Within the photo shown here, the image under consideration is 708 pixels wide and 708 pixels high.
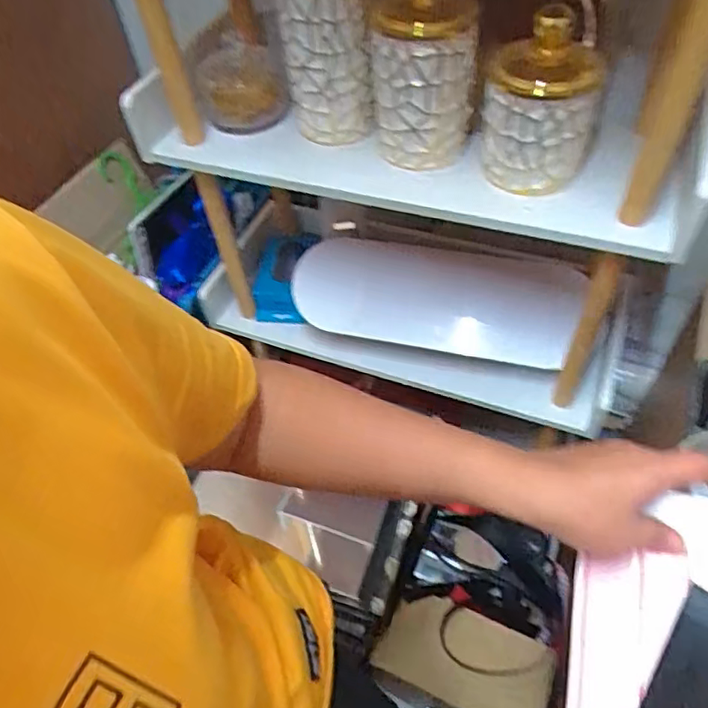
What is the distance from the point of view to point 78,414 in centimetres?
20.9

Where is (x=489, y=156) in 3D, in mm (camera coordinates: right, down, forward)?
(141, -206, 613)

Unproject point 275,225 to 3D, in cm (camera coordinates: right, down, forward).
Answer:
(-14.8, -24.1, 110.7)

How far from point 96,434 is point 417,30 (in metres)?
0.578

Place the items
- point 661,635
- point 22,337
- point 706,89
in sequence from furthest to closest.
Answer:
point 706,89 → point 661,635 → point 22,337

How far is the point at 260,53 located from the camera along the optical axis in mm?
779

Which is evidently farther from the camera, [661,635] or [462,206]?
[462,206]

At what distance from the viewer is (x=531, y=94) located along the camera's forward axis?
55.2cm

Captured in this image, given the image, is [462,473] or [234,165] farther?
[234,165]

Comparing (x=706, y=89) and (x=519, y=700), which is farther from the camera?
(x=519, y=700)

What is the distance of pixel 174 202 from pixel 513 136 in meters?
0.695

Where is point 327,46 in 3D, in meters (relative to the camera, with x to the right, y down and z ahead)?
(-0.030, -0.344, 0.662)

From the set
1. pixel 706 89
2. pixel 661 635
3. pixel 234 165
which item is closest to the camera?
pixel 661 635

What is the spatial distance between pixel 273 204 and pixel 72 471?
36.08 inches

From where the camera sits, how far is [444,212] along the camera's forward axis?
0.608m

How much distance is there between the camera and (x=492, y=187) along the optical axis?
2.075ft

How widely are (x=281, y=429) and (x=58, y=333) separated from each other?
0.218 m

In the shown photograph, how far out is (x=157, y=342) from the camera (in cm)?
27.3

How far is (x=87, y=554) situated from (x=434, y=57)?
0.569 m

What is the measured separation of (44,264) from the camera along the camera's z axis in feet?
0.690

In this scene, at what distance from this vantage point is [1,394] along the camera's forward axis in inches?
7.42

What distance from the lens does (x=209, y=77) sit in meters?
0.714

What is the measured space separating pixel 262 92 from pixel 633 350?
73.1cm
